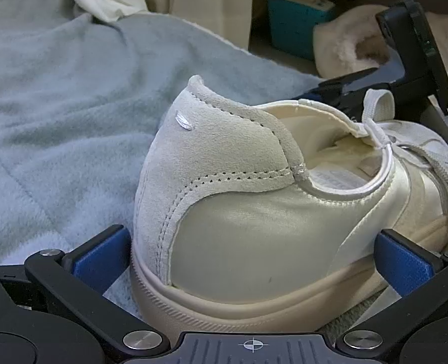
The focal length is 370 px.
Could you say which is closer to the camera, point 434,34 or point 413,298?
point 413,298

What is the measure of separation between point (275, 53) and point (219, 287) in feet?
2.503

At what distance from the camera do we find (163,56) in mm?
402

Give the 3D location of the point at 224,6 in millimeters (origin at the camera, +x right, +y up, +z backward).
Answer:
(-3, 291, -579)

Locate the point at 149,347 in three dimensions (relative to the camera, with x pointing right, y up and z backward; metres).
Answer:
(-0.014, -0.031, -0.065)

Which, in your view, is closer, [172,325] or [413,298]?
[413,298]

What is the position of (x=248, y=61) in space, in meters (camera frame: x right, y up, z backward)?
(0.031, 0.155, -0.467)

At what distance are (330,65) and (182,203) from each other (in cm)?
60.4

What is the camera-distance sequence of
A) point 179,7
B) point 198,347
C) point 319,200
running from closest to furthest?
point 198,347 → point 319,200 → point 179,7

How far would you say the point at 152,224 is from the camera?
121mm

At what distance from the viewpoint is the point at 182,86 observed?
1.150 feet

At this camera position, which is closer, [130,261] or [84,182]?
[130,261]

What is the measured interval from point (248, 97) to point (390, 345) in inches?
13.19

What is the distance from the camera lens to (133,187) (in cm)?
20.1

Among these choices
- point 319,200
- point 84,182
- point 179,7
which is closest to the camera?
point 319,200

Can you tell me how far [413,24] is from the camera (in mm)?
251

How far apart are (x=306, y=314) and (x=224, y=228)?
2.09 inches

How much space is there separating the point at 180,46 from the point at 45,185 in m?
0.298

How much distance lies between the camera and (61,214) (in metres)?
0.177

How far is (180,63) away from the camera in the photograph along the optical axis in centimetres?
39.5

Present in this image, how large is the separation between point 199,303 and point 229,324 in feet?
0.043

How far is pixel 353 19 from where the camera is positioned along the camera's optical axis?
625 millimetres

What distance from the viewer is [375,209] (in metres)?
0.136
